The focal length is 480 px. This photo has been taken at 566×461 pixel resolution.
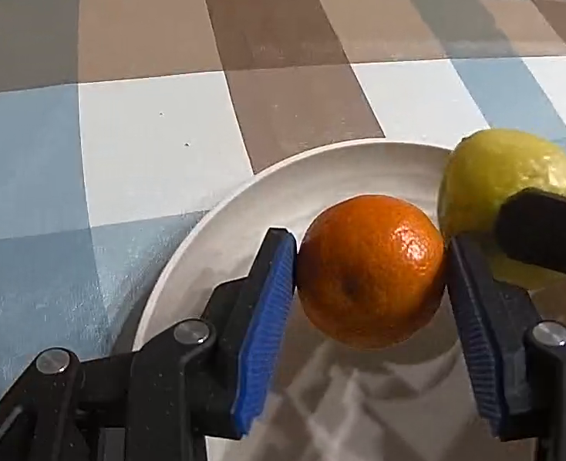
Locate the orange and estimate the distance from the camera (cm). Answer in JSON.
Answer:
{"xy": [372, 279], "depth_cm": 11.4}

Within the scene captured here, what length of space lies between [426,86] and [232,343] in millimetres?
193

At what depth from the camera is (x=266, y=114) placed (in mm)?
200

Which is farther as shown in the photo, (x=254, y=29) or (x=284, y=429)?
(x=254, y=29)

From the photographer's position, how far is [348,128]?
20.8 cm

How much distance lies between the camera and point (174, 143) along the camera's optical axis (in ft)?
0.601

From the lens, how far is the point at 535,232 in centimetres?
10.7

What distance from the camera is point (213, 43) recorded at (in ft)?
0.685

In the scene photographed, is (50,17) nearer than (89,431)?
No

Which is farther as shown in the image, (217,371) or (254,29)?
(254,29)

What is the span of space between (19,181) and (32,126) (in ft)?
0.082

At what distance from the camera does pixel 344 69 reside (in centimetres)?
22.2

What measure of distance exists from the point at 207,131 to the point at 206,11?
0.237 ft

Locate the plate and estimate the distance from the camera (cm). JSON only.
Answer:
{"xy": [198, 253], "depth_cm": 14.1}

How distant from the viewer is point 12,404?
70 millimetres

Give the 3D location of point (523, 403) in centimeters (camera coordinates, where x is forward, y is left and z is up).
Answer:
(6.9, -3.8, -3.1)

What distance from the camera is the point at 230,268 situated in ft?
0.501

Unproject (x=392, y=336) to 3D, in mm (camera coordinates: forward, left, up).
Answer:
(123, -28, -29)

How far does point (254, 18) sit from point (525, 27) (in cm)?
20.5
